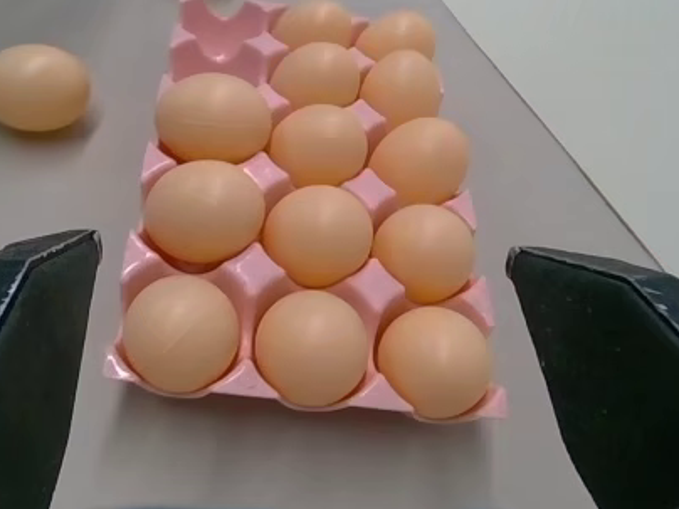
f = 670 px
Q1. At what distance from the camera does the point at column 563, row 373 appear? A rough figure will do. Spell it out.
A1. nine centimetres

Q2. Give me the range from the camera to the point at column 274, row 29. A rough figure will do. Spell it out.
A2. thirty-four centimetres

Q3. Which one is closer to the lens, the point at column 51, row 12 or the point at column 19, row 158, in this image?
A3. the point at column 19, row 158

